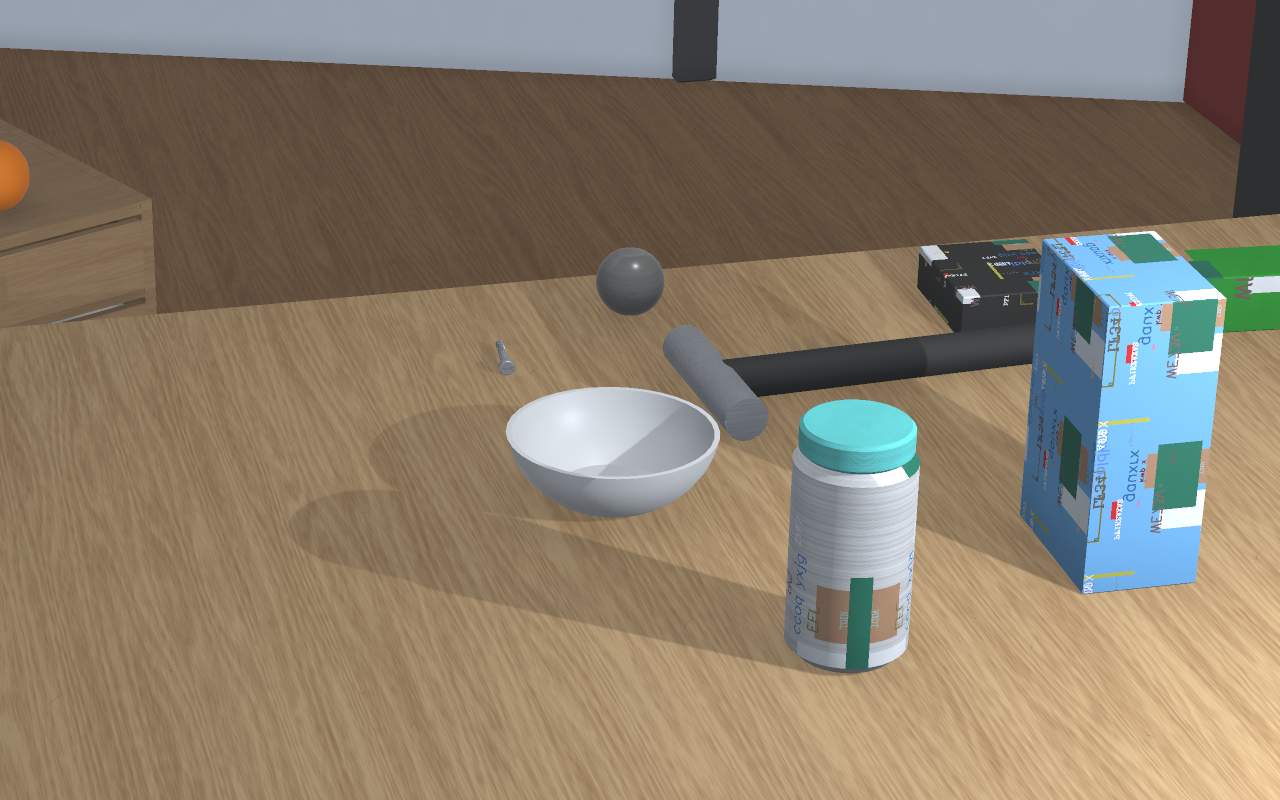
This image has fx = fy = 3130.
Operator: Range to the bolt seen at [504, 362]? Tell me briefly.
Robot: Looks like 1.87 m.
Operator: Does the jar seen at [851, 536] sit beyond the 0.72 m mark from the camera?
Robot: Yes
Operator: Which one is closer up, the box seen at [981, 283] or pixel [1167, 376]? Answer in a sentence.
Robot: That's pixel [1167, 376].
